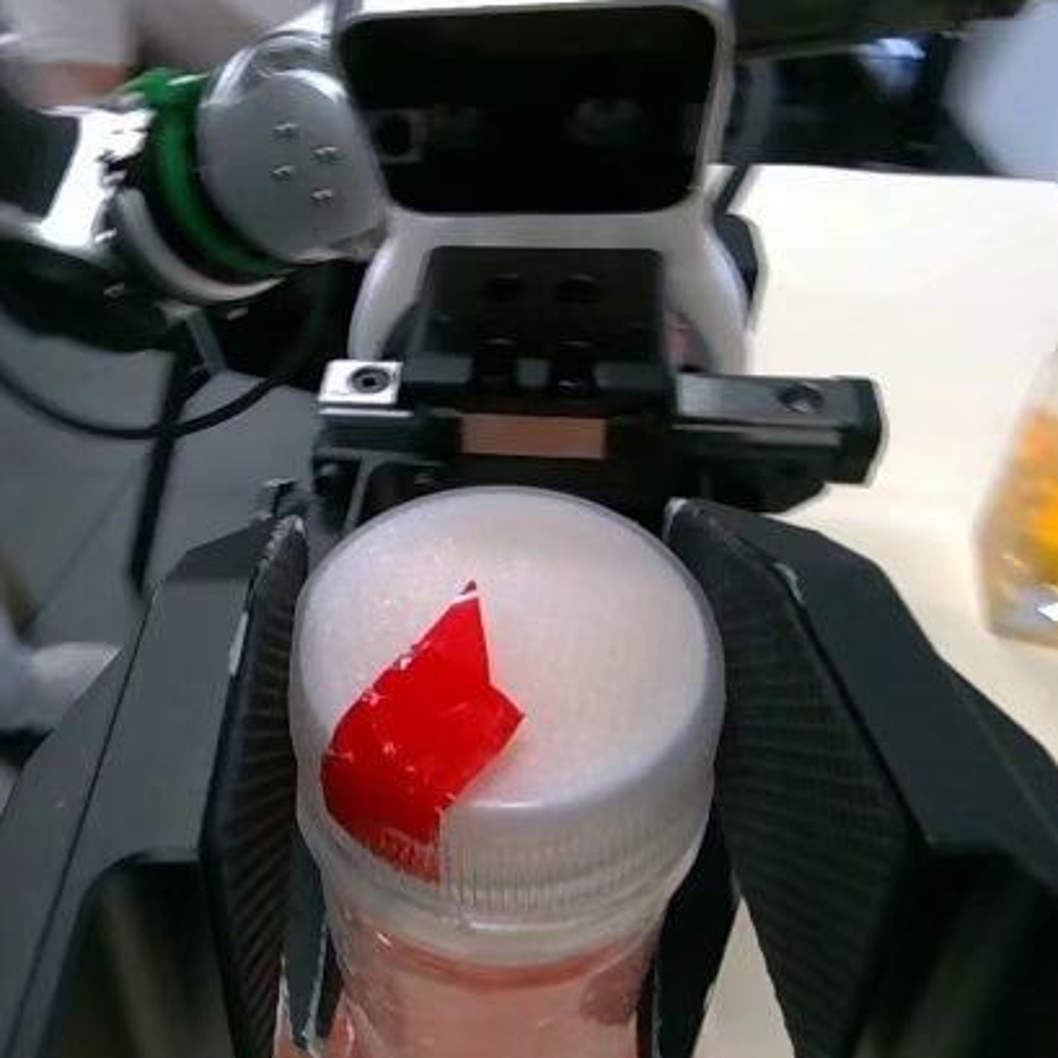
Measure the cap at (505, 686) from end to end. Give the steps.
True span ≈ 3.9 cm
Edge pixels: (505, 490), (505, 955)
Span in pixels = 955 − 490 = 465 px
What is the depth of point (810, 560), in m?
0.076
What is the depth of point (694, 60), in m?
0.097
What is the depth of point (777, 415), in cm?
12.6
